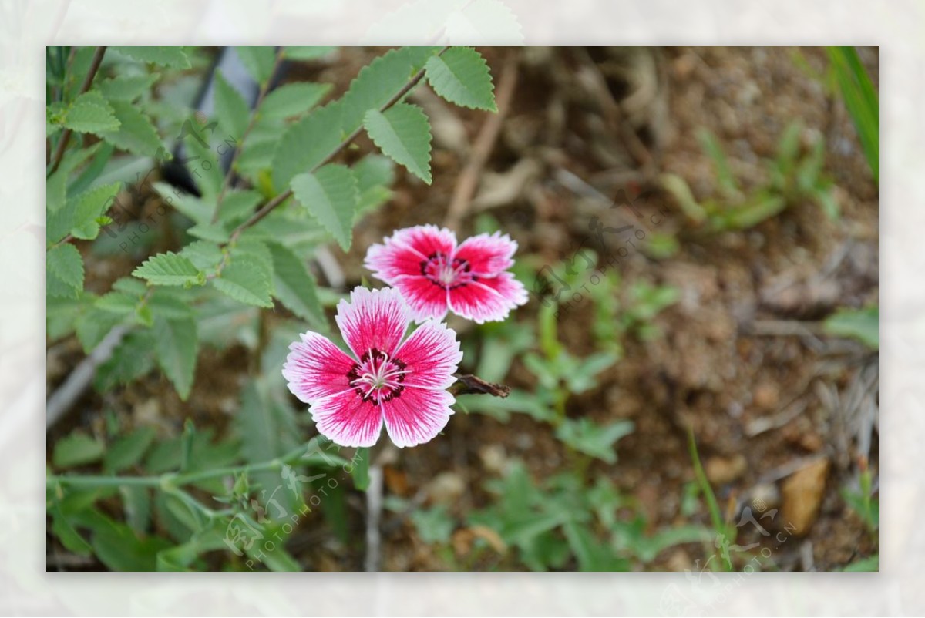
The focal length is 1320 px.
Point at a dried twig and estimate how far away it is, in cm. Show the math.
Pixel: (482, 146)
Edges: (450, 227), (517, 55)
Size in pixels = √((517 - 450)² + (227 - 55)²) = 185 px
Physical size ≈ 5.1 cm
Depth = focal length × physical size / size in pixels = 1320 × 5.1 / 185 = 36.4 cm
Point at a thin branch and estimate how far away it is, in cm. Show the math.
Pixel: (327, 158)
Edges: (226, 243), (445, 49)
Size in pixels = √((445 - 226)² + (243 - 49)²) = 293 px
Physical size ≈ 5.6 cm
Depth = focal length × physical size / size in pixels = 1320 × 5.6 / 293 = 25.2 cm
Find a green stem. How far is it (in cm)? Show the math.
Pixel: (179, 478)
Edges: (45, 483), (304, 453)
Size in pixels = √((304 - 45)² + (483 - 453)²) = 261 px
Physical size ≈ 5.3 cm
Depth = focal length × physical size / size in pixels = 1320 × 5.3 / 261 = 26.8 cm
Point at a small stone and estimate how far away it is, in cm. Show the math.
Pixel: (804, 496)
Edges: (794, 533), (818, 460)
Size in pixels = √((818 - 794)² + (533 - 460)²) = 77 px
Physical size ≈ 1.9 cm
Depth = focal length × physical size / size in pixels = 1320 × 1.9 / 77 = 32.6 cm
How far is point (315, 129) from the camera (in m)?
0.256
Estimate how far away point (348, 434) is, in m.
0.229
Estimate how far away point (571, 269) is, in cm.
35.5
